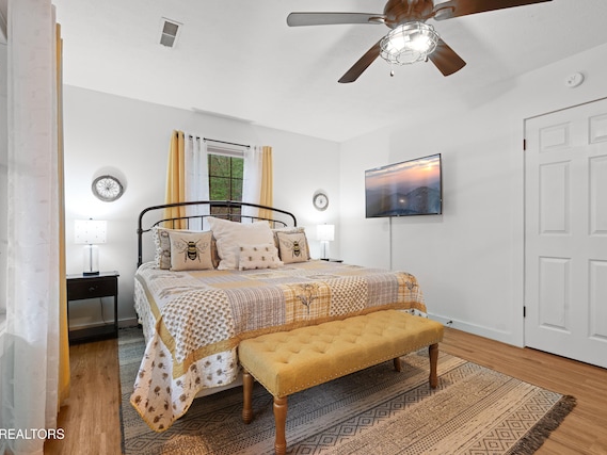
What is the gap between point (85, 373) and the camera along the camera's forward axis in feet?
7.44

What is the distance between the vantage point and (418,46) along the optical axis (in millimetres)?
1748

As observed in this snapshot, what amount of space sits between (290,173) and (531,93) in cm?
300

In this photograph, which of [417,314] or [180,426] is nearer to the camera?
[180,426]

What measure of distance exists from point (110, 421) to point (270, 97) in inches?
122

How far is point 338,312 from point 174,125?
3.03m

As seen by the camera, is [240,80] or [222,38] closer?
[222,38]

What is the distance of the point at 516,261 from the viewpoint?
2.82 m

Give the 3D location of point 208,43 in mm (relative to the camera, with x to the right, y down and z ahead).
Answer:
(-737, -1438, 2339)

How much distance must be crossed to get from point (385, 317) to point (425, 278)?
1.80 metres

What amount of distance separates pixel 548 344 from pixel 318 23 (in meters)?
3.18

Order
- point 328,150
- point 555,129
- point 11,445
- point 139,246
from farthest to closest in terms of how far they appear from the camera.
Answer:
point 328,150 > point 139,246 > point 555,129 > point 11,445

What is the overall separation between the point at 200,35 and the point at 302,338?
2282 millimetres

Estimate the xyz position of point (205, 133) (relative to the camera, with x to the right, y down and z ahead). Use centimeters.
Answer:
(-126, -121, 386)

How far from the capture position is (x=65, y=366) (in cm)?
181

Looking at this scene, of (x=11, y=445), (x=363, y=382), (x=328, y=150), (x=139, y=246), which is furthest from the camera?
(x=328, y=150)

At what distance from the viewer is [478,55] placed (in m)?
2.48

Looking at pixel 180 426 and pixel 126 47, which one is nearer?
pixel 180 426

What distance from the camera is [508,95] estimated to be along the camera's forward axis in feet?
9.52

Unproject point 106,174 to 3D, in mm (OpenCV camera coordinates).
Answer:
(-2156, -583, 3306)

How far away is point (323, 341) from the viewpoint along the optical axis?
5.61 ft

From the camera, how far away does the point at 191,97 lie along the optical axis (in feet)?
11.0

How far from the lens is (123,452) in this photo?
1.46m
